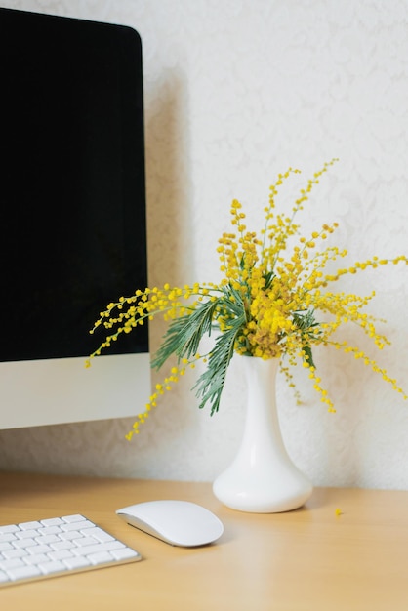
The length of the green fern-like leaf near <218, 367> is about 4.2 inches.
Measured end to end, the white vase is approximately 6.5 inches.
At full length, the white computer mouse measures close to 4.1 inches.
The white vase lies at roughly 44.8 inches from the camera.
